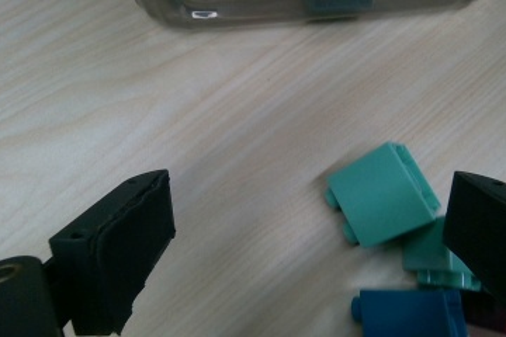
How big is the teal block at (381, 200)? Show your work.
Real size ≈ 3.1 cm
Edge pixels: (358, 158), (400, 233)
Size in the image = √((400 - 358)² + (233 - 158)²) = 86 px
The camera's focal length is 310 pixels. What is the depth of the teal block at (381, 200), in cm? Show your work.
Distance = focal length × real size / size in the image = 310 × 3.1 / 86 = 11.2 cm
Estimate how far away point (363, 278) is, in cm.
12.7
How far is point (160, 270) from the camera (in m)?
0.120
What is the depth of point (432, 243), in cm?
10.8
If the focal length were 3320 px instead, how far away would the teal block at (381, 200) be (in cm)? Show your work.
Distance = focal length × real size / size in the image = 3320 × 3.1 / 86 = 119.7 cm
